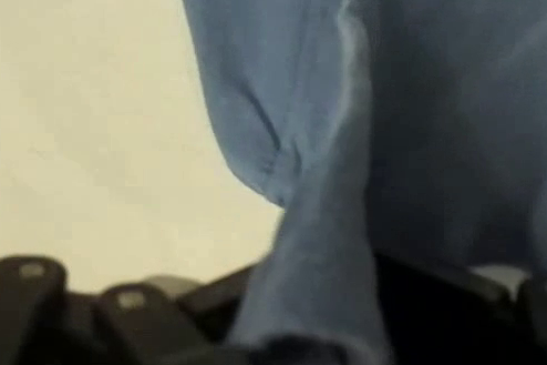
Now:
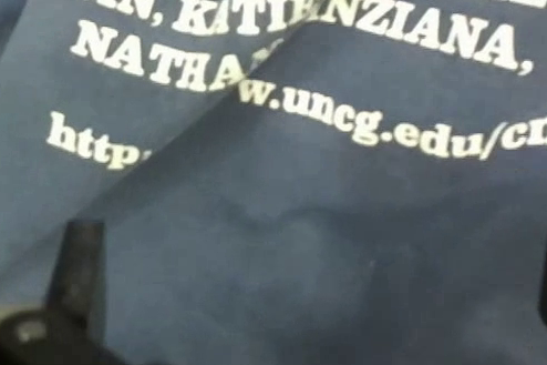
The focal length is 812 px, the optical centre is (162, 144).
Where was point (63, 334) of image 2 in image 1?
on the gripper
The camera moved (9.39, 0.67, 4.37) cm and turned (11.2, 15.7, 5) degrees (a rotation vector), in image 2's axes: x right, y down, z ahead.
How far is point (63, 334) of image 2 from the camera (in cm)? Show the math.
In image 1: it moves with the camera, so can't triangulate
Depth by eye ≈ 11.5 cm
